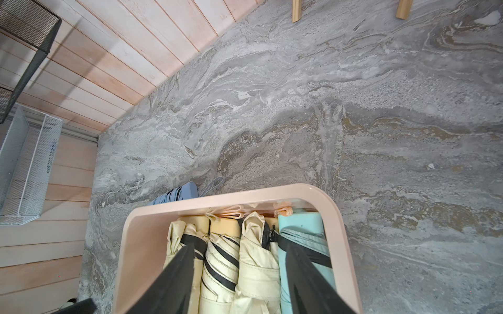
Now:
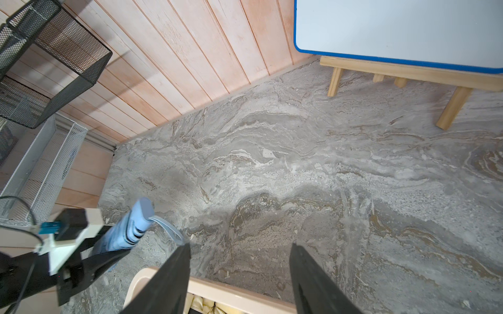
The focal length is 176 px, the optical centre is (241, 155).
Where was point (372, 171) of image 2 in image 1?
[341, 79]
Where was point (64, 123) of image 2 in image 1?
[36, 119]
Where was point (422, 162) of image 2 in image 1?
[386, 57]
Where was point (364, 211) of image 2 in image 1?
[337, 117]
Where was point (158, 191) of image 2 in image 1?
[146, 163]
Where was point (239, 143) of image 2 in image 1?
[214, 94]
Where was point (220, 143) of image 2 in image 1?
[197, 100]
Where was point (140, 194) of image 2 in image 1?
[129, 171]
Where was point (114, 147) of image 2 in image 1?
[96, 137]
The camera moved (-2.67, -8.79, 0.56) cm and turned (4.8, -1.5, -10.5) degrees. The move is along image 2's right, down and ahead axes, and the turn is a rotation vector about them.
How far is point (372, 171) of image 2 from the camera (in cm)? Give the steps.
In image 1: (341, 79)
Lens distortion: small, but non-square pixels can throw off triangulation
Estimated depth ≈ 30.0 cm
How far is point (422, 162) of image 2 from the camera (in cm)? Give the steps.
In image 1: (386, 57)
Lens distortion: small, but non-square pixels can throw off triangulation
Estimated depth ≈ 27.4 cm
